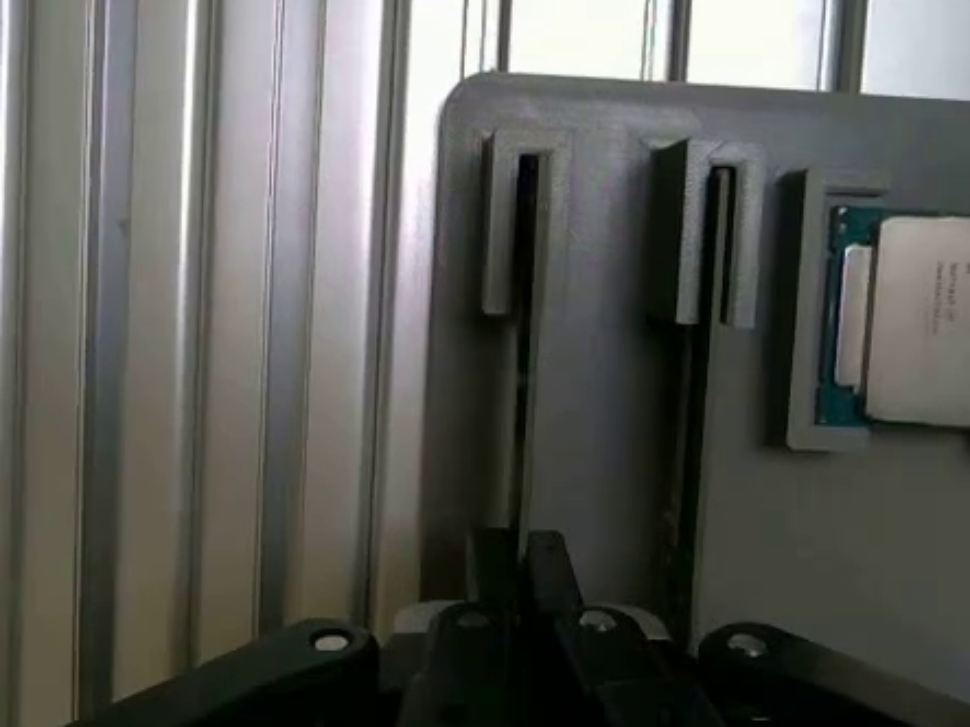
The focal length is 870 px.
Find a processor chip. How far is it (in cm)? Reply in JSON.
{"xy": [964, 287], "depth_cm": 17.3}
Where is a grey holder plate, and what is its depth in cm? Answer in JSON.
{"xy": [968, 563], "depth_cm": 19.1}
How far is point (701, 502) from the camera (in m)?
0.17
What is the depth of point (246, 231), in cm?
18.9
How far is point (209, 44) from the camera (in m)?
0.19
